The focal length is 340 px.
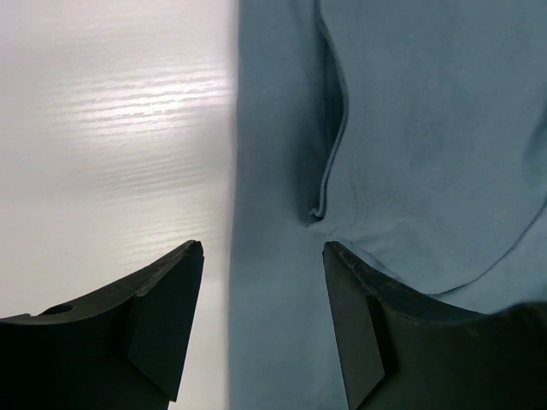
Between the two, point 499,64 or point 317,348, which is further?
point 317,348

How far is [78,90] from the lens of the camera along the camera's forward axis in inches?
6.98

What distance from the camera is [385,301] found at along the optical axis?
78mm

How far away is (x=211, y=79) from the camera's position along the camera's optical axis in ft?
0.591

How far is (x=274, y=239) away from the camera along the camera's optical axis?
0.701 feet

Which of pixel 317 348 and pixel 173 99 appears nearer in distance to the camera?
pixel 173 99

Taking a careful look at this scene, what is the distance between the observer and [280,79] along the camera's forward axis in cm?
17.4

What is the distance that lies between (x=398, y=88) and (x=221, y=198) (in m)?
0.120

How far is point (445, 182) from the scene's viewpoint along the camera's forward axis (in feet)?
0.682

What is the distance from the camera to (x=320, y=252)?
0.219m

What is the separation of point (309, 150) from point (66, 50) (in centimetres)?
13.8

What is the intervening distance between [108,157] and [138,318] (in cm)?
14.1

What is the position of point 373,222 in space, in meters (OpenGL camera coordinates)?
(0.058, -0.008, -0.201)

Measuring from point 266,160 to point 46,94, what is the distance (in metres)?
0.123

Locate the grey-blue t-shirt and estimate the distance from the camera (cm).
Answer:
(410, 128), 19.2 cm

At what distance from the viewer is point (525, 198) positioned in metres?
0.218

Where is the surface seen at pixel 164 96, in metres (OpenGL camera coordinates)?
(-0.061, 0.062, -0.181)

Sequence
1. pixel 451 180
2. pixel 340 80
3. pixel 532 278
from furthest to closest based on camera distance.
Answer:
pixel 532 278
pixel 451 180
pixel 340 80
